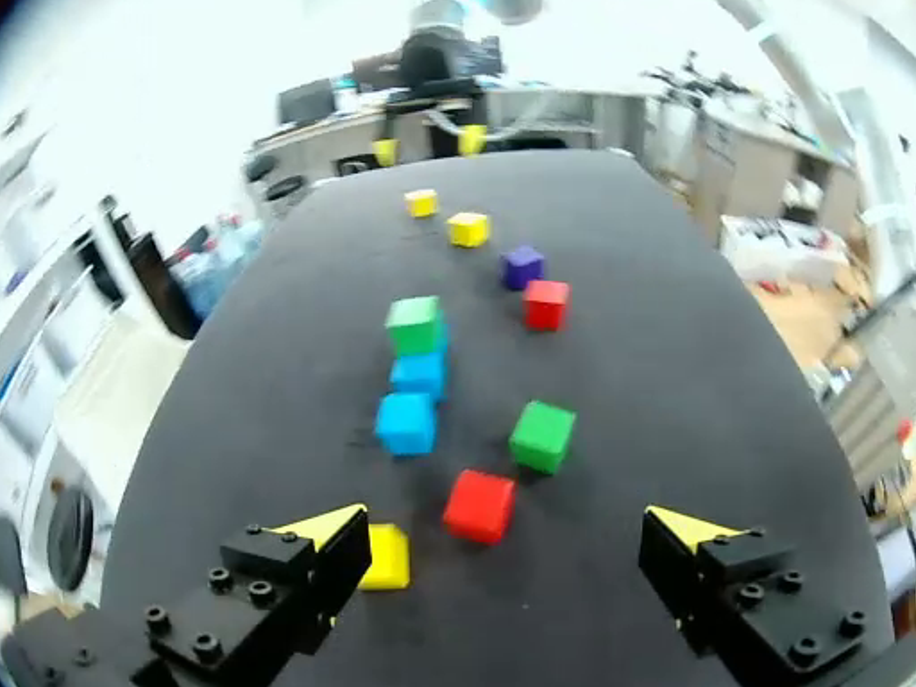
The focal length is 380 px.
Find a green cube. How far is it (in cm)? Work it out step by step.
Position in the image: (541, 439)
Edge pixels: (530, 468), (551, 406)
Size in pixels = √((551 - 530)² + (468 - 406)²) = 65 px
Physical size ≈ 4.1 cm
Distance from the camera = focal length × physical size / size in pixels = 380 × 4.1 / 65 = 24.0 cm
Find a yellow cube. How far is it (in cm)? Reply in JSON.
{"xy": [469, 228], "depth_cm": 41.3}
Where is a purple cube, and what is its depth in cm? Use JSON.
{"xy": [525, 260], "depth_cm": 35.0}
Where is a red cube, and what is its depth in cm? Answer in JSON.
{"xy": [480, 501], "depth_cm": 20.1}
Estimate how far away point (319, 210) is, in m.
0.591
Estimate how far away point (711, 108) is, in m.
1.492
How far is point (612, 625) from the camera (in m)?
0.171
